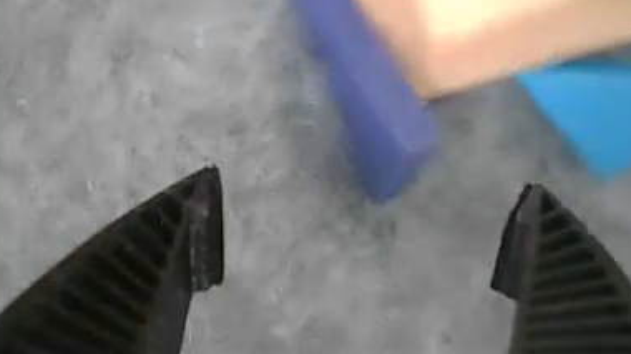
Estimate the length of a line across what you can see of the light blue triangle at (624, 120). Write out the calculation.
True size ≈ 2.4 cm
Edge pixels: (623, 171), (627, 63)
Size in the image = √((627 - 623)² + (171 - 63)²) = 108 px
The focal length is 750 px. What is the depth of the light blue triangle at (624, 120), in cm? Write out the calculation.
Distance = focal length × true size / size in the image = 750 × 2.4 / 108 = 16.7 cm
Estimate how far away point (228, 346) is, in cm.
20.7
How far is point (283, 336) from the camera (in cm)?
20.5
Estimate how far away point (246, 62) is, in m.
0.167
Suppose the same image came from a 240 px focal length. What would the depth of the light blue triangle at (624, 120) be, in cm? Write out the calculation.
Distance = focal length × true size / size in the image = 240 × 2.4 / 108 = 5.3 cm
